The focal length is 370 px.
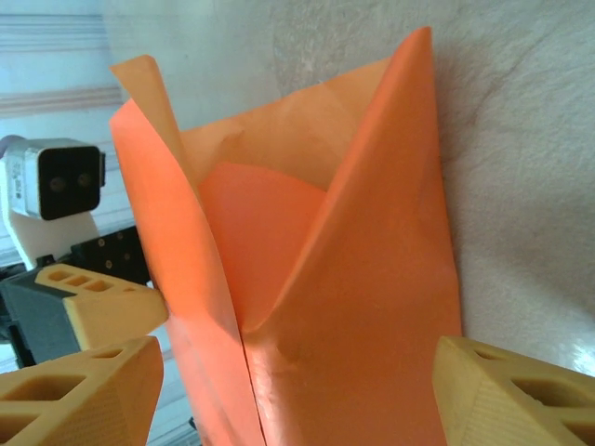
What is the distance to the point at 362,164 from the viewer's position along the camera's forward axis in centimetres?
8.4

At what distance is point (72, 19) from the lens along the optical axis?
55.2 cm

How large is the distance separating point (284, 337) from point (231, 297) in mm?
17

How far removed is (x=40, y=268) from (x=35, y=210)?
3.4cm

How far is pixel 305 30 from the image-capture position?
0.490 feet

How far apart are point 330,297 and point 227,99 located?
0.605ft

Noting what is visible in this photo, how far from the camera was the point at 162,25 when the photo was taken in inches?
12.11

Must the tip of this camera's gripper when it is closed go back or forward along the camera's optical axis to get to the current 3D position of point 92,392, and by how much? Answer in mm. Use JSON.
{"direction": "back", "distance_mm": 29}

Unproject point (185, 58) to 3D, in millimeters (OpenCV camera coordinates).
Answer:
(-84, -125, 280)

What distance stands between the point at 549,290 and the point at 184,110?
0.30 metres

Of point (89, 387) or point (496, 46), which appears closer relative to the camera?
point (89, 387)

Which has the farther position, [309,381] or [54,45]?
[54,45]

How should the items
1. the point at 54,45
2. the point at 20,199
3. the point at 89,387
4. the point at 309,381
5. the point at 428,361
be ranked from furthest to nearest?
the point at 54,45 → the point at 20,199 → the point at 428,361 → the point at 309,381 → the point at 89,387

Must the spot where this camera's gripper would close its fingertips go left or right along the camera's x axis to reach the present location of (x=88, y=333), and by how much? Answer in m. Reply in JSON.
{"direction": "left", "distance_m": 0.090}

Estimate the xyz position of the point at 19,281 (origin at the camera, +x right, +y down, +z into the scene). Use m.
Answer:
(-0.131, 0.029, 0.172)

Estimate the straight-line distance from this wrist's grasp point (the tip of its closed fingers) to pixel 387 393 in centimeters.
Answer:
2.9

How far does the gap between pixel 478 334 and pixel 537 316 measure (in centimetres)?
2.2

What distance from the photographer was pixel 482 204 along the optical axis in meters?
0.10

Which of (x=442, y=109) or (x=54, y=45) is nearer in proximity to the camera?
(x=442, y=109)

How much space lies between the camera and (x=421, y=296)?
10.0cm

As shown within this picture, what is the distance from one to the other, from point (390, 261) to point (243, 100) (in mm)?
157

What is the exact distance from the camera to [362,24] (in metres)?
0.12

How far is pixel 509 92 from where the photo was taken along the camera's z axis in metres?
0.09

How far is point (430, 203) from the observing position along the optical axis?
10.2cm

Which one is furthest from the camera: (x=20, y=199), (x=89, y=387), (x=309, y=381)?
(x=20, y=199)

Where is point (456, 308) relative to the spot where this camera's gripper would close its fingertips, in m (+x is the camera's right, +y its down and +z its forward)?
(0.050, -0.006, 0.020)

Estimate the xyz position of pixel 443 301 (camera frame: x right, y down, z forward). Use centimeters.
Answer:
(4.4, 2.4, 10.8)
